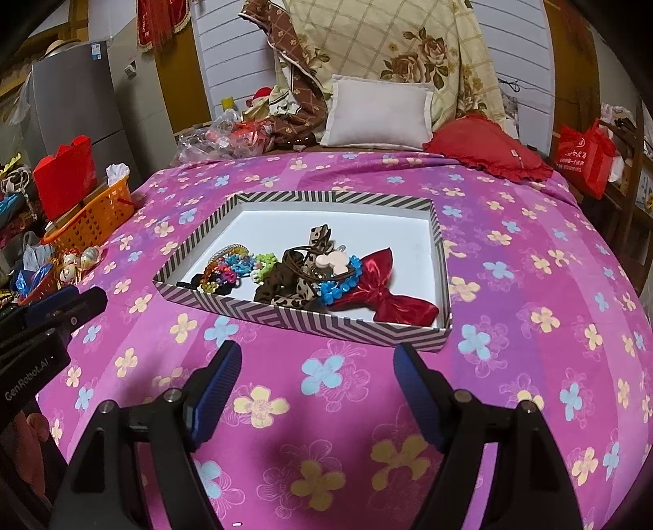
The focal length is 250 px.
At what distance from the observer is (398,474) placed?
0.128m

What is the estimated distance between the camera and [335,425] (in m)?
0.164

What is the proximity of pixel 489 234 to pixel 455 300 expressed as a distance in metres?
0.163

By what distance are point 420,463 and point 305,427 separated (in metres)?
0.092

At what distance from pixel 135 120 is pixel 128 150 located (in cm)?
38.7

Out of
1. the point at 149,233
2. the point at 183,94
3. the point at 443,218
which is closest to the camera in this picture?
the point at 443,218

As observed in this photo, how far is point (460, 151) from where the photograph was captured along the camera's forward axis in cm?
54.5

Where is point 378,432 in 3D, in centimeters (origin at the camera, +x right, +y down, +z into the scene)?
(4.7, 11.4, 15.6)

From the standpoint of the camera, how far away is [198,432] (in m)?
0.062

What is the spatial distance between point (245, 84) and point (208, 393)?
4.456ft

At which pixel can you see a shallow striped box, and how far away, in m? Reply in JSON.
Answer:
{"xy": [286, 316], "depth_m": 0.215}

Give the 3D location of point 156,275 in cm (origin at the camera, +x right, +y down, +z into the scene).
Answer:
(-19.9, -0.4, 27.0)

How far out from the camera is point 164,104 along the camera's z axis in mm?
1053

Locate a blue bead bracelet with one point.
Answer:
[339,285]

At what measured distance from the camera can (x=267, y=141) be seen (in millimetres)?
871

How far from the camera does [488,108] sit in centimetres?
60.2

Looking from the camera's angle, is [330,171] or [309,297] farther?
[330,171]

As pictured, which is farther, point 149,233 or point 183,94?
point 183,94

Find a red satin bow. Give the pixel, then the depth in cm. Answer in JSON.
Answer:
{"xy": [384, 292], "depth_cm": 22.6}

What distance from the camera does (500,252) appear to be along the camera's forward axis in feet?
0.898
